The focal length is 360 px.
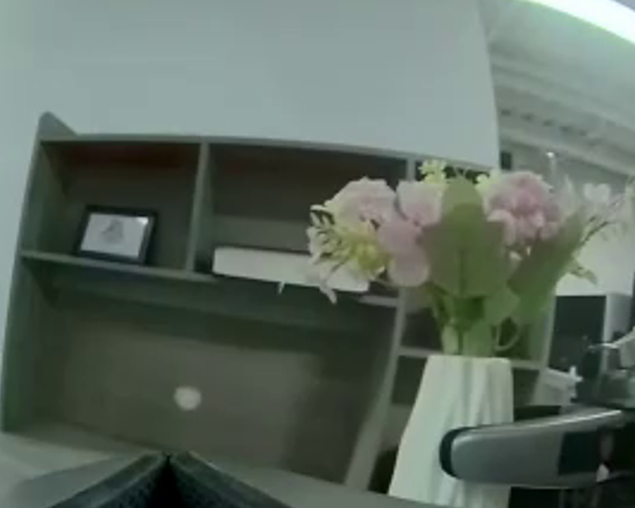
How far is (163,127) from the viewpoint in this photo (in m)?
0.663

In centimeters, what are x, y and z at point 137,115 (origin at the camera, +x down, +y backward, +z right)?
(-29.8, -65.9, -34.8)

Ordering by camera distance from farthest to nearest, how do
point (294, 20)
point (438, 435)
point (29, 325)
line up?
point (294, 20) > point (29, 325) > point (438, 435)

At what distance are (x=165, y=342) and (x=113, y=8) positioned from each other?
795mm

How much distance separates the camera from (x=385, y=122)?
2.399ft

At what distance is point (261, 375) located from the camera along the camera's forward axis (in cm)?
62.9

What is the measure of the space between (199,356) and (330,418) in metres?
0.262

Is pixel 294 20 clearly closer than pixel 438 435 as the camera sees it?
No

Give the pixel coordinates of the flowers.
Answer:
(457, 230)

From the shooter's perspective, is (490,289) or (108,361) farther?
(108,361)

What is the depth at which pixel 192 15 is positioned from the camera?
704 mm

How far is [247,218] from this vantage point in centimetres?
65.3

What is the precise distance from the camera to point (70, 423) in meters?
0.547

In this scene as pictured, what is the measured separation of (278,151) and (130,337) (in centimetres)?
42.4

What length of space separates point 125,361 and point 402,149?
66.6cm

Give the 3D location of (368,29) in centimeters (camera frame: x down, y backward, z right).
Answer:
(-46.9, -75.7, 13.8)

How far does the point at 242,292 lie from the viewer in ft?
2.076

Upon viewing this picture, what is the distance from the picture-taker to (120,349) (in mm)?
586
